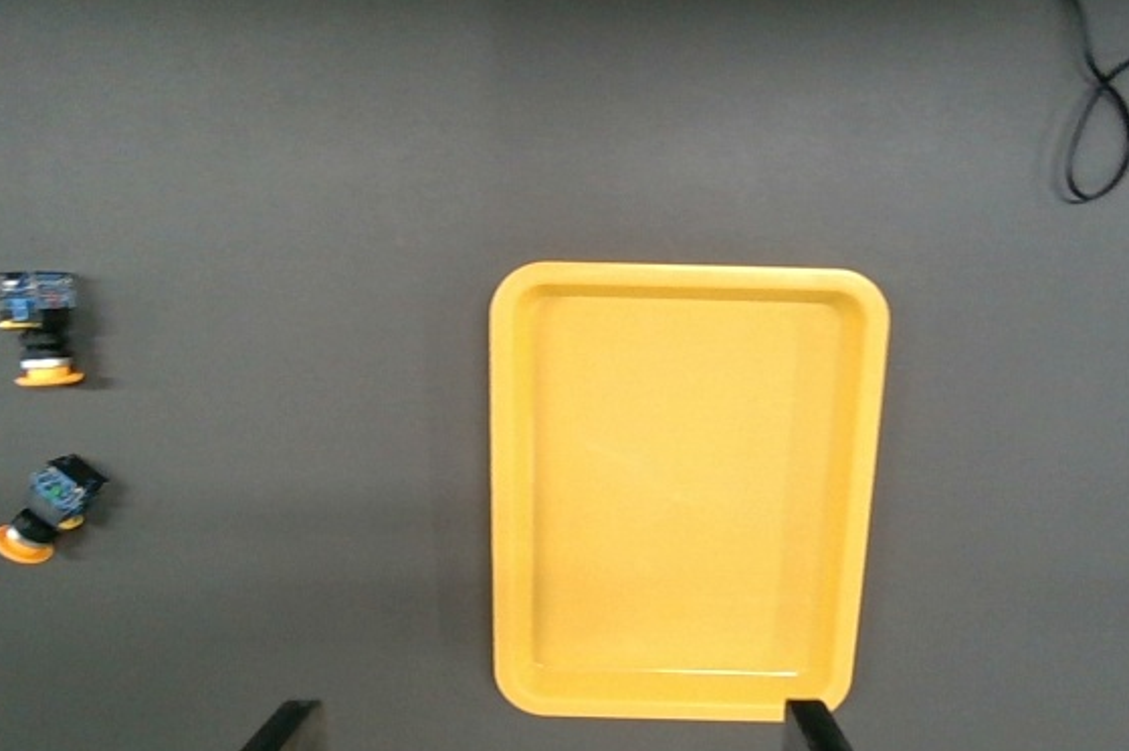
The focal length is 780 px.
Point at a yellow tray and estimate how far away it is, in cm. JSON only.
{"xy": [687, 410], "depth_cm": 56.0}
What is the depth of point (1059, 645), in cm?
59.5
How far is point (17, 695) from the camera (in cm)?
62.9
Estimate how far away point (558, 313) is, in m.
0.546
